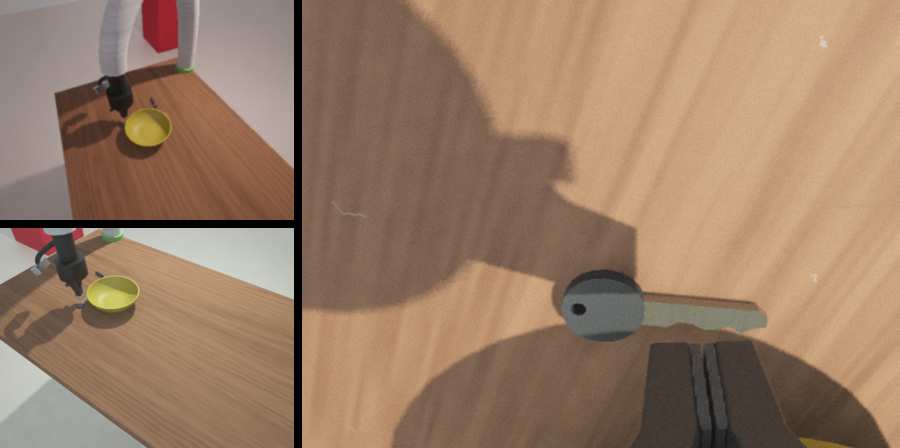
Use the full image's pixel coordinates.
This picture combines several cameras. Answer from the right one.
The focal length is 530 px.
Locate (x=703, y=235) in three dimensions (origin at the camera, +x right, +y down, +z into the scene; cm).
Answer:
(2.4, 0.3, 12.3)

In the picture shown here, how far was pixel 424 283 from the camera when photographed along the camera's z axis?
0.137 meters

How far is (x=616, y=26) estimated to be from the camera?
0.099m

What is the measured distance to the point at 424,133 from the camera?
11.5 cm

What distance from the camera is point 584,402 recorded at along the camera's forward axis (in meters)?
0.158

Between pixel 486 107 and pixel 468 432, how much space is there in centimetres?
10.6

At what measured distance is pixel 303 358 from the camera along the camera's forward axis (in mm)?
155

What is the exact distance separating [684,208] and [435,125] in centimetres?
5.6

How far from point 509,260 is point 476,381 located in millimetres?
46

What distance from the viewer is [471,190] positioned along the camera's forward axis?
12.1 cm

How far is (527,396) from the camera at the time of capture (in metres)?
0.158

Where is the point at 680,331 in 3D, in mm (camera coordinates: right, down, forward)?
(21, 29, 140)

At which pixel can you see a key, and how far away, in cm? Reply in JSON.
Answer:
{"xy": [632, 308], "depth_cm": 13.2}

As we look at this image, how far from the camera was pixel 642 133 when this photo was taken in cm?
11.1
